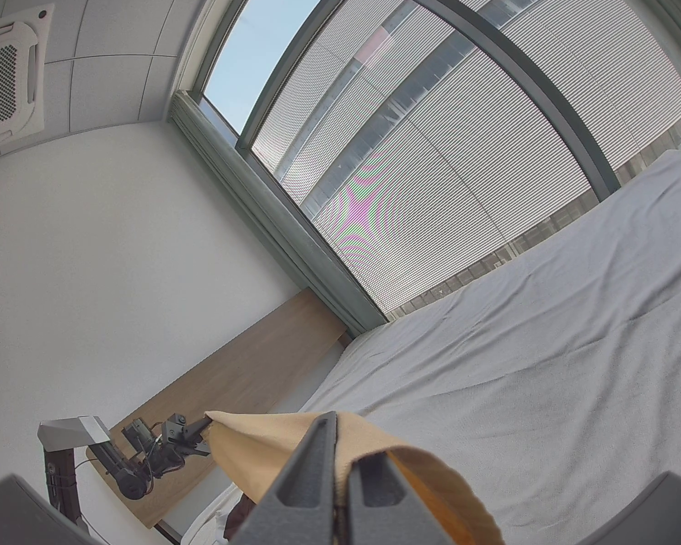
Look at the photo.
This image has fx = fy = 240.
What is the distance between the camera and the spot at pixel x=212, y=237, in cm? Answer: about 142.5 centimetres
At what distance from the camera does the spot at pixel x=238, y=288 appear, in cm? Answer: about 135.1 centimetres
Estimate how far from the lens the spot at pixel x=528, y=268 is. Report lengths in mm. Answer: about 725 millimetres
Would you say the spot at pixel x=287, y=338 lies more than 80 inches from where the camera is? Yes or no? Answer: no
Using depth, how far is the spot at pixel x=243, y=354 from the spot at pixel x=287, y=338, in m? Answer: about 0.270 metres
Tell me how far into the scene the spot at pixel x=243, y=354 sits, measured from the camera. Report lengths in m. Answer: about 1.105 metres
